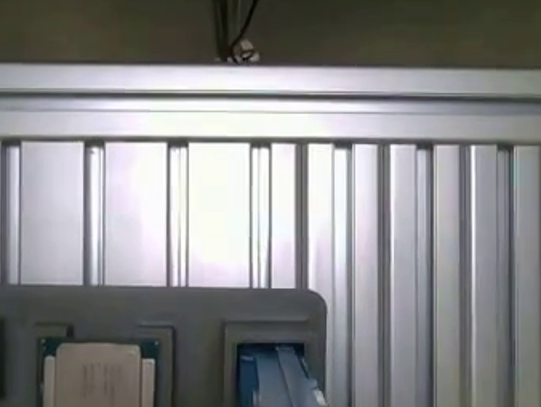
viewer distance to the slatted table at (511, 93) (metres) = 0.31
point (189, 173) depth value (metres) = 0.30
farthest of point (455, 16) and point (10, 178) = point (455, 16)
est. distance point (189, 173) to the slatted table at (511, 93) (metres) = 0.16
distance point (154, 340) to point (330, 40) (metres) = 0.96
point (428, 154) z distance from camera (metres) = 0.31
deeper of point (330, 40) and point (154, 340) = point (330, 40)
measured distance point (428, 154) to point (455, 16) (metres) = 0.96
